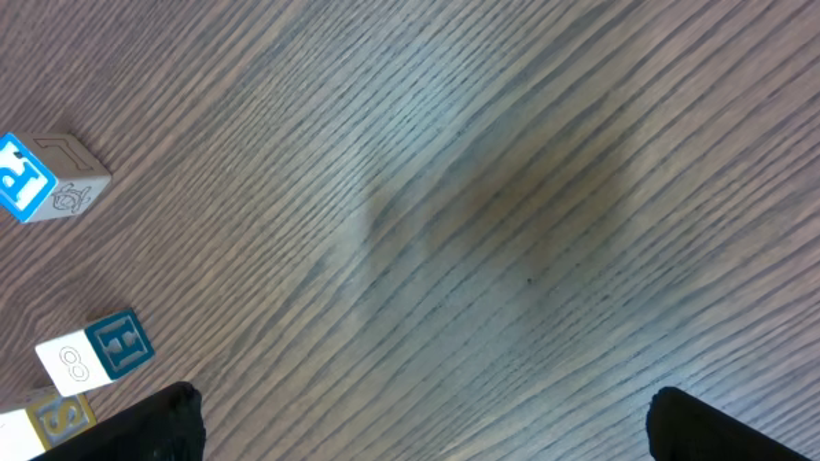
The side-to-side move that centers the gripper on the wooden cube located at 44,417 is 21.2 cm to the left.
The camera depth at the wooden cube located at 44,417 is 23.9 cm.
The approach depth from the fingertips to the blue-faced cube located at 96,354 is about 10.5 cm.
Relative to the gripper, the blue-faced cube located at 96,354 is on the left.
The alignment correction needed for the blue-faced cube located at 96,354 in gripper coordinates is 17.0 cm to the left and 7.0 cm down.
